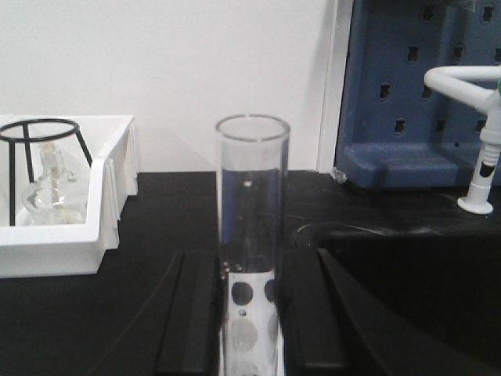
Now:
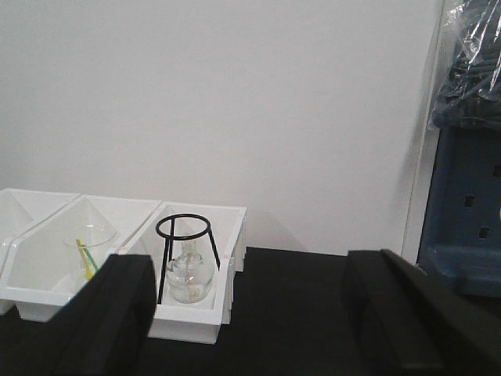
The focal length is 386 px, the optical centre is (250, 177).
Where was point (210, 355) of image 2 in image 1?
[90, 283]
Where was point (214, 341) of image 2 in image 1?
[95, 270]
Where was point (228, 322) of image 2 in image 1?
[115, 245]
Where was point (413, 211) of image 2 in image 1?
[328, 109]
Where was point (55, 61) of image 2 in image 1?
out of view
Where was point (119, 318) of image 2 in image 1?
on the gripper
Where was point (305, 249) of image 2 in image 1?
[213, 168]
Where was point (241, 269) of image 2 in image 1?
[134, 193]
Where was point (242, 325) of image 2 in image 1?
[135, 248]
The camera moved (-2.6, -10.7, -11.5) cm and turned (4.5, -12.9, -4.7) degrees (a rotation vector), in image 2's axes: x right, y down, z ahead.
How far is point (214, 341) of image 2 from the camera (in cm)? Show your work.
In image 1: (95, 270)
Lens distortion: small
Corrected for the turn = (95, 270) rotated by (-4.5, 12.9, 4.7) degrees = (179, 287)
Parallax in y = 287 - 341 = -54 px
Pixels from centre = 287 - 177 = 110 px
Depth = (focal length × move down - pixels from centre × move ahead) / parallax = (386 × (-10.7) - 110 × (-11.5)) / (-54) = (-4130.2 - (-1265)) / (-54) = -2865.2 / (-54) = 53.1 cm
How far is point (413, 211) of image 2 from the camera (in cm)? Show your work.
In image 1: (328, 109)
Lens distortion: small
Corrected for the turn = (328, 109) rotated by (-4.5, 12.9, 4.7) degrees = (428, 147)
Parallax in y = 147 - 211 = -64 px
Pixels from centre = 147 - 177 = -30 px
Depth = (focal length × move down - pixels from centre × move ahead) / parallax = (386 × (-10.7) - (-30) × (-11.5)) / (-64) = (-4130.2 - 345) / (-64) = -4475.2 / (-64) = 69.9 cm
